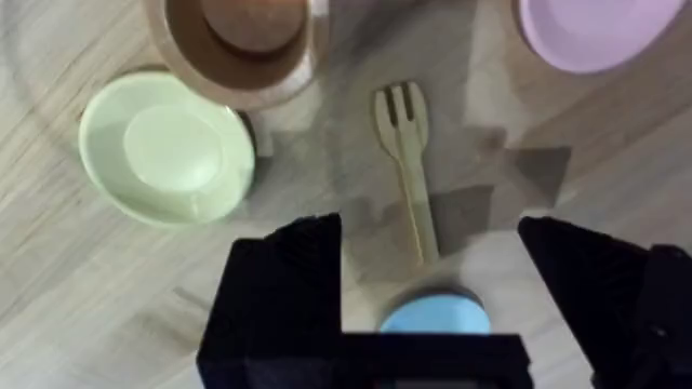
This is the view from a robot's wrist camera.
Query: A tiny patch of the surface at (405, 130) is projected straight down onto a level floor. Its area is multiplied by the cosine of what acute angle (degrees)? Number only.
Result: 2
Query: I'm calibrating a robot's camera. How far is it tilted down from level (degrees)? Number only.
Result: 61
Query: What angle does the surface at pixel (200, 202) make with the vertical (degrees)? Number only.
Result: 65
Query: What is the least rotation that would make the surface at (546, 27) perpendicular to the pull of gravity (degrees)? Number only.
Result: 21
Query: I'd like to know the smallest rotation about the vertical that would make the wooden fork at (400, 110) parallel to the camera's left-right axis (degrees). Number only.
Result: 73
